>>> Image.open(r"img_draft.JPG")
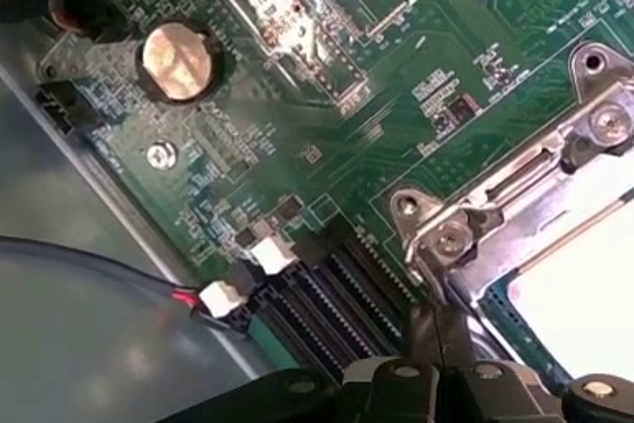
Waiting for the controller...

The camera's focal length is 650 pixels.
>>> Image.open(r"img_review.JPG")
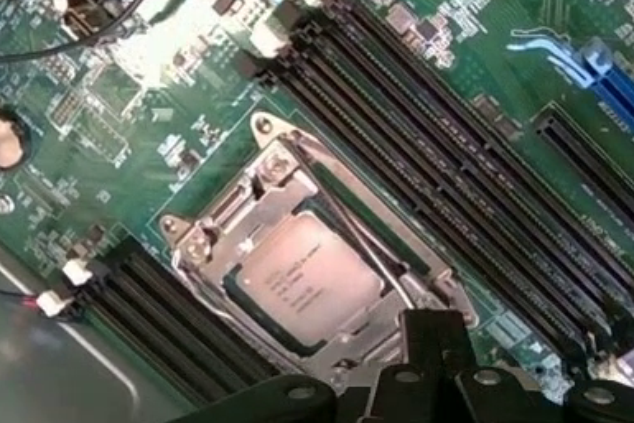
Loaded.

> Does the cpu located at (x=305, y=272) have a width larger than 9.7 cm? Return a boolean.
false
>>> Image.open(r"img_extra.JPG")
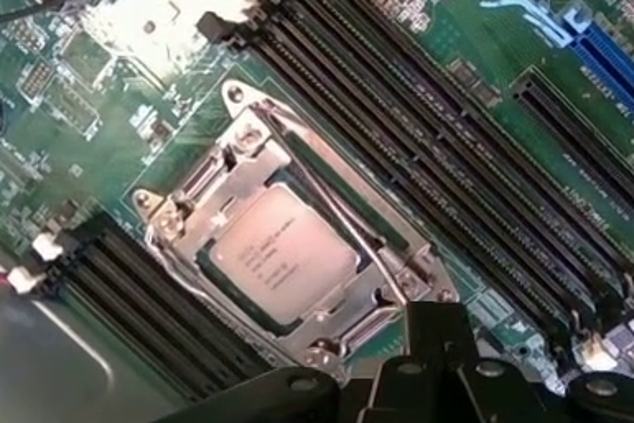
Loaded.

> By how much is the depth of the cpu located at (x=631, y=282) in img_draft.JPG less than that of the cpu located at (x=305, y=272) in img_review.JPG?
7.3 cm
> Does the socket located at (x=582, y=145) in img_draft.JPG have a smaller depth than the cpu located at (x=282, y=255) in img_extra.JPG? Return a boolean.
true
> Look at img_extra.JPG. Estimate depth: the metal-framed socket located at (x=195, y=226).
about 21.9 cm
